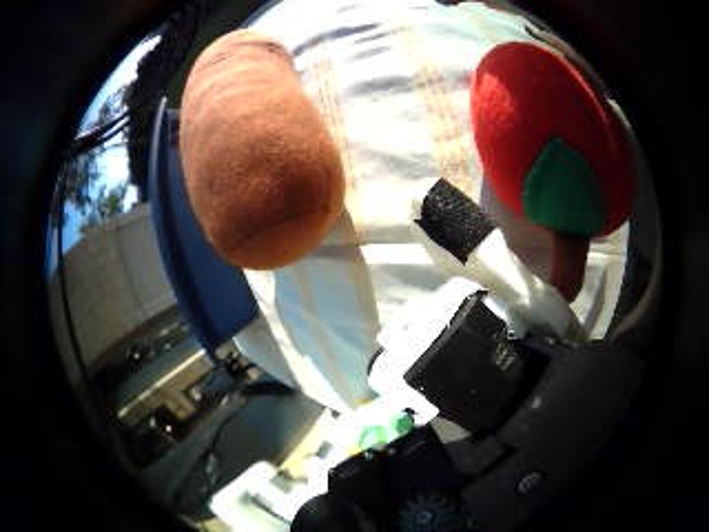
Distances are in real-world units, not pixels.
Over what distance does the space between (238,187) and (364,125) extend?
81 millimetres

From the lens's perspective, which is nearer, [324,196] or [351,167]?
[324,196]

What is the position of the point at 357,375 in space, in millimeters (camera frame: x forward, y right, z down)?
(170, 5, 130)

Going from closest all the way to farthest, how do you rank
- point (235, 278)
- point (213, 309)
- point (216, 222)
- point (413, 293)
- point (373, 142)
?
point (216, 222)
point (373, 142)
point (413, 293)
point (213, 309)
point (235, 278)

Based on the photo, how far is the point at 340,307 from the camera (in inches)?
5.60

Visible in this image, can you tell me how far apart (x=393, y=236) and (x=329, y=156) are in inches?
2.30

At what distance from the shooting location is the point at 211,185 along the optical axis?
4.6 cm

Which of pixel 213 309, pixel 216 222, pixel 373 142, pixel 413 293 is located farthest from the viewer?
pixel 213 309

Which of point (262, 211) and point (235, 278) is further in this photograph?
point (235, 278)

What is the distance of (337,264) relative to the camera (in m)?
0.128

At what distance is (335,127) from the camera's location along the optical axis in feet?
0.298

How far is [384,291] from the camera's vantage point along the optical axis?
11.6cm

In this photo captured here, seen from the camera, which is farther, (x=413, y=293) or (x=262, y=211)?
(x=413, y=293)

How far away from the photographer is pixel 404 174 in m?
0.085

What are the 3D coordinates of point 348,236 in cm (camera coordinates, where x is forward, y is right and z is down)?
(11.4, -0.3, -1.8)

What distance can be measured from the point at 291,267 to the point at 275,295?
5.9 cm

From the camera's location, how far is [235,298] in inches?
7.53

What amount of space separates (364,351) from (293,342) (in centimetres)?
11.5

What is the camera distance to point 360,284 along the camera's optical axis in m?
0.124

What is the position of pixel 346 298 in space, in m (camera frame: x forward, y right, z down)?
(0.135, -0.005, 0.029)

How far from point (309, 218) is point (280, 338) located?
230mm

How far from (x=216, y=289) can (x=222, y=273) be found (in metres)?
0.022

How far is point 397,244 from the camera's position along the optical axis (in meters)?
0.101
